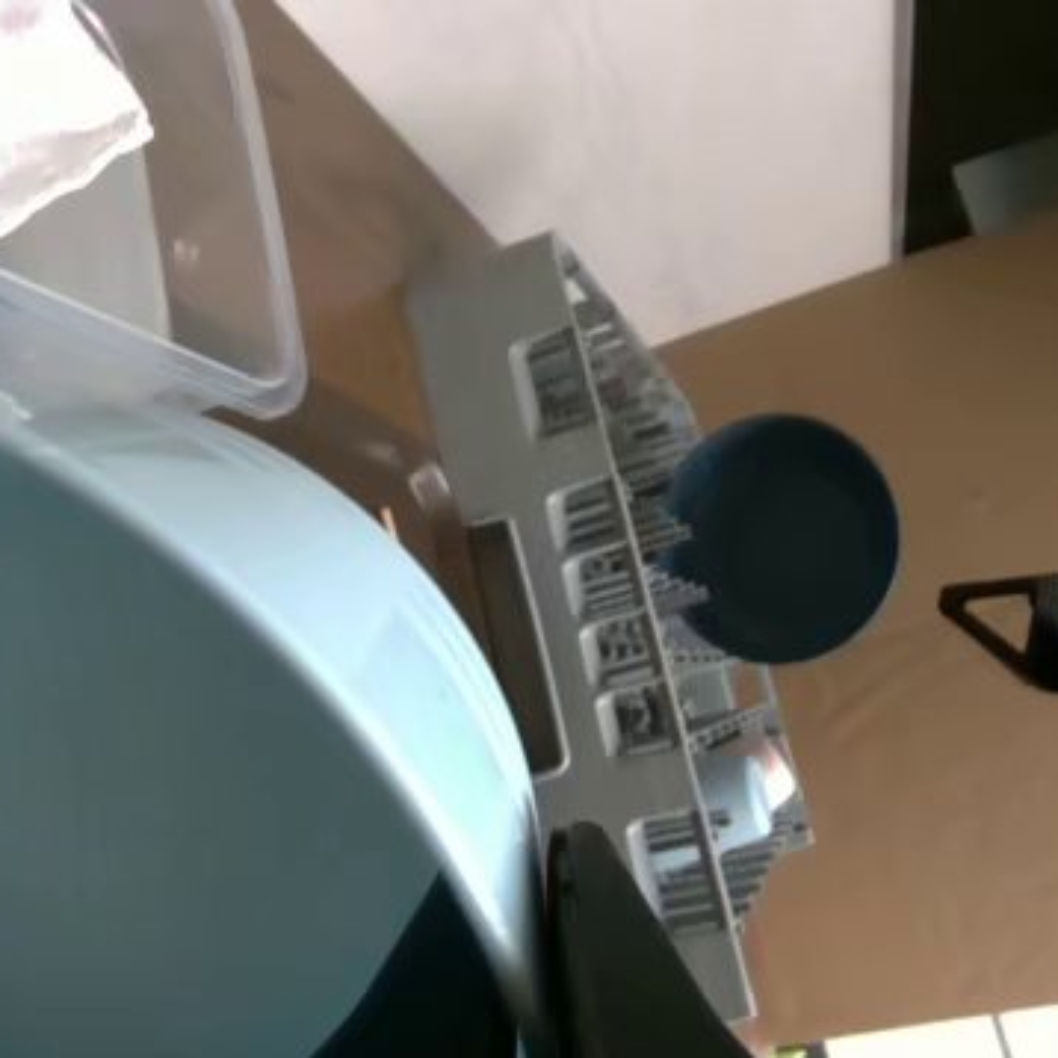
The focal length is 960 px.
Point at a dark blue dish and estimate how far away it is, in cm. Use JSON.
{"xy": [784, 506], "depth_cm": 79.5}
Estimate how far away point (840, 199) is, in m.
0.952
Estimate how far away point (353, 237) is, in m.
0.561
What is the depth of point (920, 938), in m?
1.035
